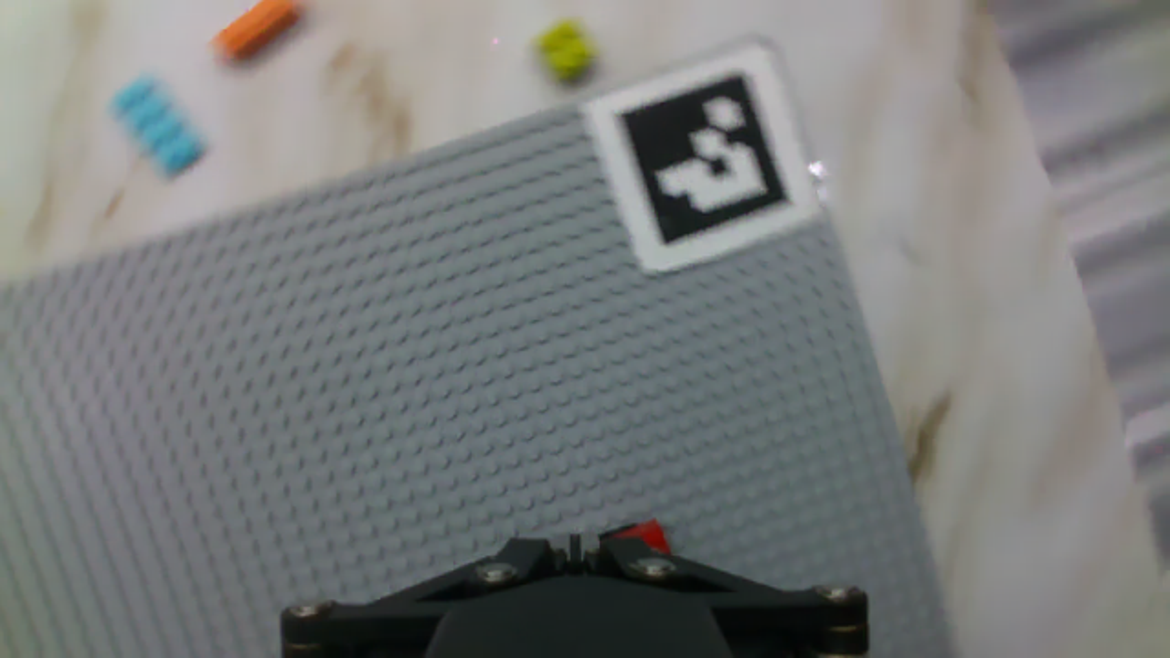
[request] Hey, how wide's the light blue brick at column 156, row 125? Answer in a sentence.
[reply] My estimate is 1.9 centimeters.
[request] Report the depth value at the orange brick at column 256, row 28. Tell me briefly.
[reply] Depth: 27.9 centimeters.
[request] Please tell me the depth of the light blue brick at column 156, row 125 as seen from the camera. Answer in a sentence.
[reply] The depth is 28.2 centimeters.
[request] camera to the yellow-green brick at column 569, row 52 distance pls
Tell me briefly.
[reply] Somewhere near 28.7 centimeters.
[request] Compute the real length of the light blue brick at column 156, row 125. Answer in a sentence.
[reply] That's around 3.3 centimeters.
